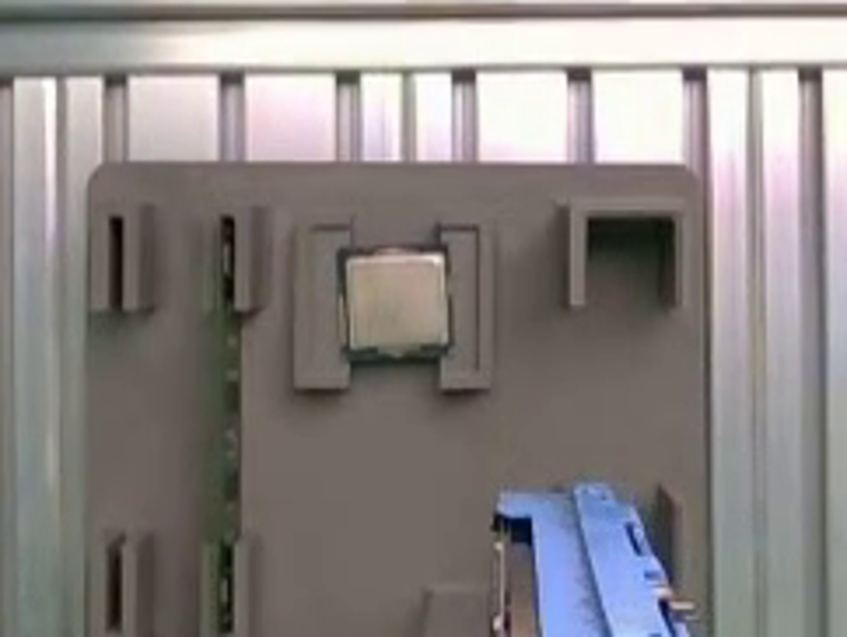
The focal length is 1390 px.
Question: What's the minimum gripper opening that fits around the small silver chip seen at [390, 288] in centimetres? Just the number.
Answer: 3.4

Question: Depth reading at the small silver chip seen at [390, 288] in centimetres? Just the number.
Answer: 45.4

